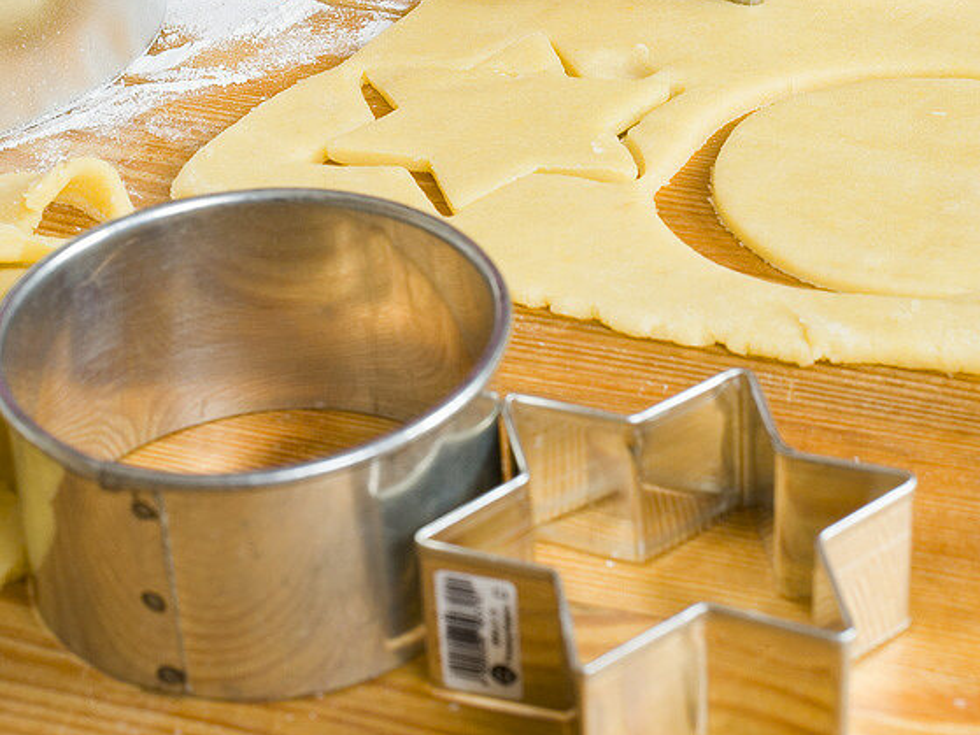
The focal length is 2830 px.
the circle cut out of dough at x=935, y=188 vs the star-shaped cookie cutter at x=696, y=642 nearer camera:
The star-shaped cookie cutter
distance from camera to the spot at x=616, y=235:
51.0cm
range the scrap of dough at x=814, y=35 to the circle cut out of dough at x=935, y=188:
6.1cm
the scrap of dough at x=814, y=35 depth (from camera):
56.7cm
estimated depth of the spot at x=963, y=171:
52.1cm
